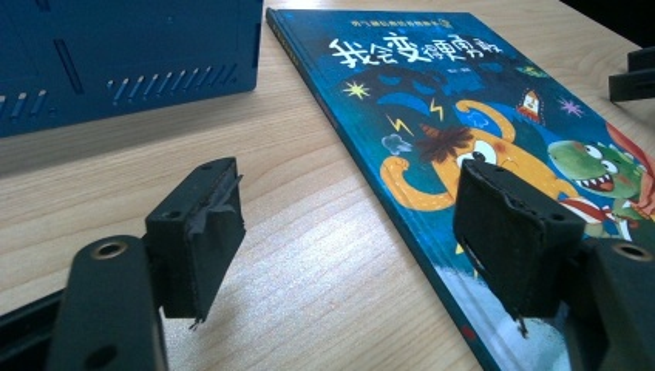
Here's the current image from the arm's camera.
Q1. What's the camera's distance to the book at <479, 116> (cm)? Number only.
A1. 22.2

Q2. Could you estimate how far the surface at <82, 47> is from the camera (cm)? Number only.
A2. 13.5

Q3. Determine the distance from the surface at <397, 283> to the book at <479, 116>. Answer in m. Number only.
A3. 0.138

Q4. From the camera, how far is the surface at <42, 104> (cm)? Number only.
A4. 14.3

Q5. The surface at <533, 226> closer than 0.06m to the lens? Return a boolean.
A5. false

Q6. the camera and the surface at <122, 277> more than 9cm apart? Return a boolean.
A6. false

